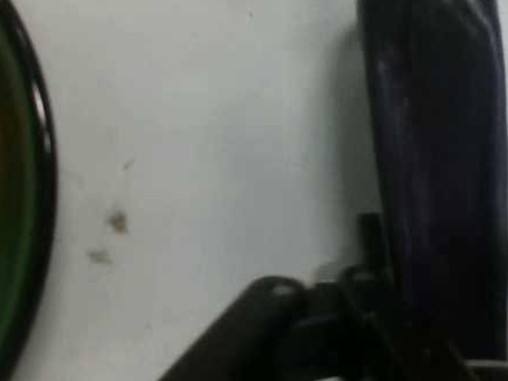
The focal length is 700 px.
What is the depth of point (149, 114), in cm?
22.8
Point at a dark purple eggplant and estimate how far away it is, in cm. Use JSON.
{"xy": [436, 138], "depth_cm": 18.1}
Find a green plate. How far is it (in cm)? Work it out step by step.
Position in the image: (4, 195)
Edges: (12, 4), (12, 371)
Size in pixels = 371 − 4 = 367 px
True size ≈ 11.1 cm
Depth = focal length × true size / size in pixels = 700 × 11.1 / 367 = 21.2 cm
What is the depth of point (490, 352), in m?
0.185
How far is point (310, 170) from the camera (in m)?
0.224
